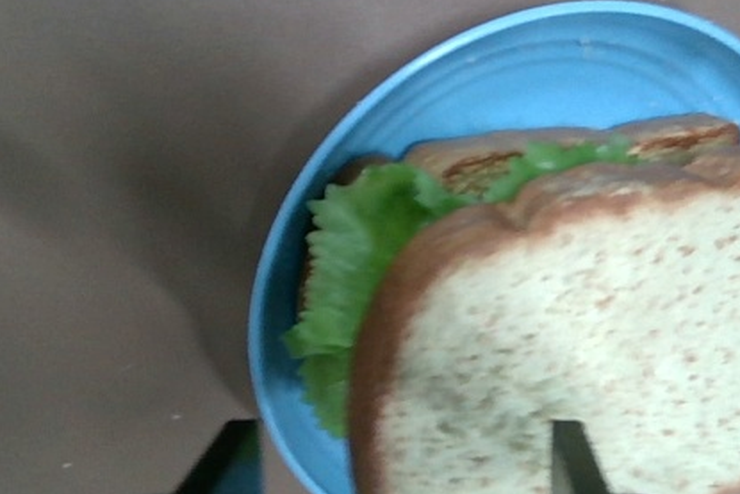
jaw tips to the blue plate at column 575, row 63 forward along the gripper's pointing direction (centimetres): 5
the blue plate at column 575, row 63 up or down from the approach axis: up
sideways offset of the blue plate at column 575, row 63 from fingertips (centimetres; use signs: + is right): 5
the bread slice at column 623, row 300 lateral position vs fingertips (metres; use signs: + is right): 0.05
